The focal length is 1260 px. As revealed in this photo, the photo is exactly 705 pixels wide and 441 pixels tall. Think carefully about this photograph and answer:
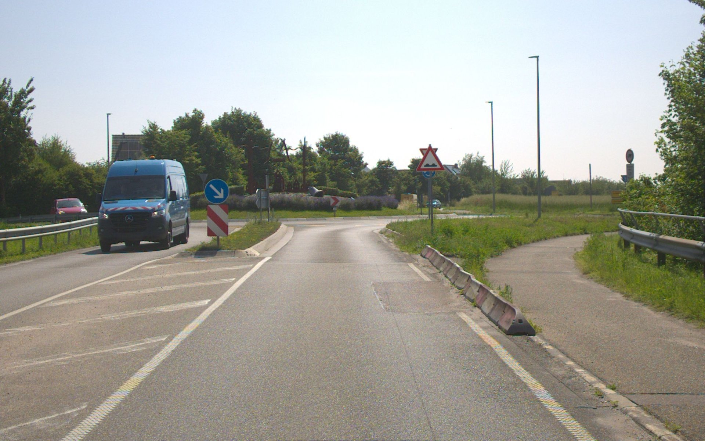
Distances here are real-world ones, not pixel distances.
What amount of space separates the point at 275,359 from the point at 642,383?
3.35m

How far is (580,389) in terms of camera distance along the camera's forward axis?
9.76 m

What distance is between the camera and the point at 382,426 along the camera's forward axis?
827 centimetres

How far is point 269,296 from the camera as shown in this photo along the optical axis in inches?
710

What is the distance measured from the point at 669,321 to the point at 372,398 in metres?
6.88

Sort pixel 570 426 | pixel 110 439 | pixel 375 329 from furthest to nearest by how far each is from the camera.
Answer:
pixel 375 329 > pixel 570 426 > pixel 110 439

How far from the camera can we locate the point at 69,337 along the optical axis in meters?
13.1

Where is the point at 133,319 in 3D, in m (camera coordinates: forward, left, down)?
(15.07, 2.59, 1.23)

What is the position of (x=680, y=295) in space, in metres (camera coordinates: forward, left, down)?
(16.59, -4.35, 1.04)

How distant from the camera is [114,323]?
14.6 metres

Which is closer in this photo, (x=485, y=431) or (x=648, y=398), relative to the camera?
(x=485, y=431)

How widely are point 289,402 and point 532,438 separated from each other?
2.13 metres

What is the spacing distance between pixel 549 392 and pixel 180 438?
3137 mm

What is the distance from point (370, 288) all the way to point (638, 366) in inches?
351

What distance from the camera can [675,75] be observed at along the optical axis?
3641cm

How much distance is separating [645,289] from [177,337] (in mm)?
8223

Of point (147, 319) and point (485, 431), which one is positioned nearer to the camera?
point (485, 431)

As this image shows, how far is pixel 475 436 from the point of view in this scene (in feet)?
26.1

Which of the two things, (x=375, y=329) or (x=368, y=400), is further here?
(x=375, y=329)

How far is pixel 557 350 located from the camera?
39.7ft

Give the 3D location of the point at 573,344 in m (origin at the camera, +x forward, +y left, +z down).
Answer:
(12.60, -2.24, 1.28)

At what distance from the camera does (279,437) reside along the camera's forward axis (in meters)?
7.85

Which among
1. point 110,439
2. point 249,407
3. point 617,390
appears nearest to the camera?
point 110,439
